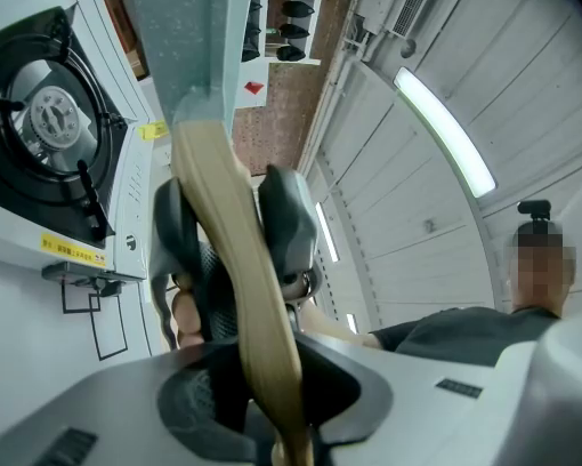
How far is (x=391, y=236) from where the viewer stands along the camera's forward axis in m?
2.11

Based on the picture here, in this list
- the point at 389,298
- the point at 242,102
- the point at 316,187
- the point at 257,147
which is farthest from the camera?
the point at 316,187

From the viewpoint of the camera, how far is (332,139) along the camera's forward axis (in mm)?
2935

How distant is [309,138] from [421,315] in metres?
3.14

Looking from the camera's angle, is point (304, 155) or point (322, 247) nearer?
point (304, 155)

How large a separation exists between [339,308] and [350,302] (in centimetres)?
62.7

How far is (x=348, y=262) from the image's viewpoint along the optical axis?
3.09 meters

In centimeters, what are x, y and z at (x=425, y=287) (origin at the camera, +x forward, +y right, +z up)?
(165.8, 152.5, -56.5)

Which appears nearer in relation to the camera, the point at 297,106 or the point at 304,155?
the point at 297,106

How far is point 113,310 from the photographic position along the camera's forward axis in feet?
0.53

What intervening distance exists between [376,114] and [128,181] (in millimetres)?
2573

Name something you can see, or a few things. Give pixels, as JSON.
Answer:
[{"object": "pan", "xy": [194, 29]}, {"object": "handle", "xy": [236, 291]}, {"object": "burner", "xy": [51, 113]}]

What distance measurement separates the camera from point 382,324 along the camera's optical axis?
2.37 metres

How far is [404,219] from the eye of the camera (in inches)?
74.00

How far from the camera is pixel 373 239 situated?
8.043 feet

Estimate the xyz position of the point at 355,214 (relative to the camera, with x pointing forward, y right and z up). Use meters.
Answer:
(2.782, 1.051, 0.316)

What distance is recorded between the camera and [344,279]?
10.868 feet

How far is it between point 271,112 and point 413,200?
7.432 feet
